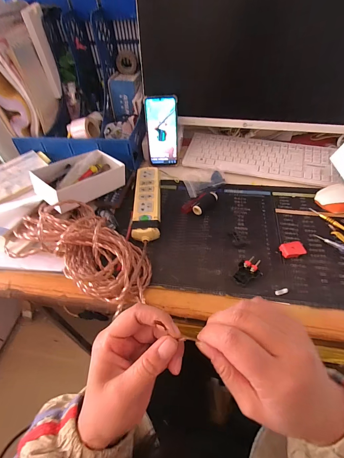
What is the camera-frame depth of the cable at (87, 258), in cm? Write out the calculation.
Edge pixels: (16, 226), (144, 301)
True span across the view: about 26.9 cm
Apparent span = sqrt((144 - 16)^2 + (301 - 226)^2) = 148 px
Focal length: about 250 px
Depth = focal length * true span / apparent span = 250 * 26.9 / 148 = 45.4 cm
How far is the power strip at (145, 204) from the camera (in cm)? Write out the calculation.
Edge pixels: (147, 166), (145, 243)
True span across the view: about 17.0 cm
Apparent span = sqrt((147 - 145)^2 + (243 - 166)^2) = 77 px
Depth = focal length * true span / apparent span = 250 * 17.0 / 77 = 55.2 cm
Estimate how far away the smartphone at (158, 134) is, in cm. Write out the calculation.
Edge pixels: (160, 96), (162, 165)
True span across the view: about 17.3 cm
Apparent span = sqrt((162 - 160)^2 + (165 - 96)^2) = 69 px
Depth = focal length * true span / apparent span = 250 * 17.3 / 69 = 62.7 cm
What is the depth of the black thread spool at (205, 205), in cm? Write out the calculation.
Edge pixels: (194, 214), (215, 192)
True span across the view: about 6.7 cm
Apparent span = sqrt((215 - 194)^2 + (214 - 192)^2) = 30 px
Depth = focal length * true span / apparent span = 250 * 6.7 / 30 = 55.8 cm
